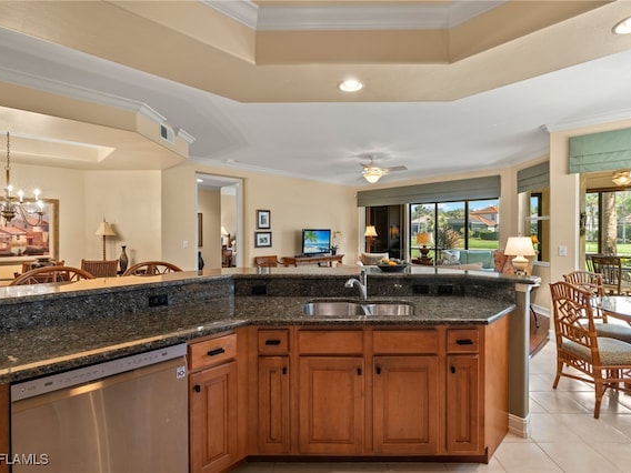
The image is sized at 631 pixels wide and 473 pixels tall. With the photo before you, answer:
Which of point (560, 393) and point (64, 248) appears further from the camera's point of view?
point (64, 248)

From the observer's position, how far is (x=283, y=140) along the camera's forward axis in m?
4.97

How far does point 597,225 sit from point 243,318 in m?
7.37

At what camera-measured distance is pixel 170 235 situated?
5.80 metres

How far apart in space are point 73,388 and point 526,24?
271 cm

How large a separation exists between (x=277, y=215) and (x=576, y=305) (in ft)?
19.2

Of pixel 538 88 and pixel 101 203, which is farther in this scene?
pixel 101 203

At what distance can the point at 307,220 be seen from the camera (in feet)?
27.2

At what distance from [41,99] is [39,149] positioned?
7.84 feet

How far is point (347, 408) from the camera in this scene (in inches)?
76.8

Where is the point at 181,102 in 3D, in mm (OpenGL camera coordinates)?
(-1359, 1366, -3509)

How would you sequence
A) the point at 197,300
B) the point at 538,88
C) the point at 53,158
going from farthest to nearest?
the point at 53,158 → the point at 538,88 → the point at 197,300

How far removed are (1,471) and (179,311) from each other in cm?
102

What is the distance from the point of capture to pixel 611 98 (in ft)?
10.8

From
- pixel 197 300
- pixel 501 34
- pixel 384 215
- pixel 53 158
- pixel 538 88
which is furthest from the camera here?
pixel 384 215

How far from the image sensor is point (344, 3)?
194 centimetres

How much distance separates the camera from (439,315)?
199 cm

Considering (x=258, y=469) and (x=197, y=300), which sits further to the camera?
(x=197, y=300)

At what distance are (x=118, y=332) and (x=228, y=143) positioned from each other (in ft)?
12.7

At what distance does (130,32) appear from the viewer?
5.93 feet

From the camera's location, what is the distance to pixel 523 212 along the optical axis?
20.3ft

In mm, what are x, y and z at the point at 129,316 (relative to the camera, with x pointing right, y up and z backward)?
(-1100, -478, -2053)

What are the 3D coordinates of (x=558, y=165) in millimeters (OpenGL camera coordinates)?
(3066, 890, -4157)
